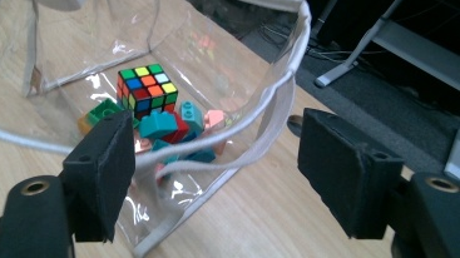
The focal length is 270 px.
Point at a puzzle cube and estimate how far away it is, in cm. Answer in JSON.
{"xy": [147, 92], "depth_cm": 31.7}
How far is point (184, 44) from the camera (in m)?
0.497
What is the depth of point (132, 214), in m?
0.277
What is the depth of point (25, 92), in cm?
33.6
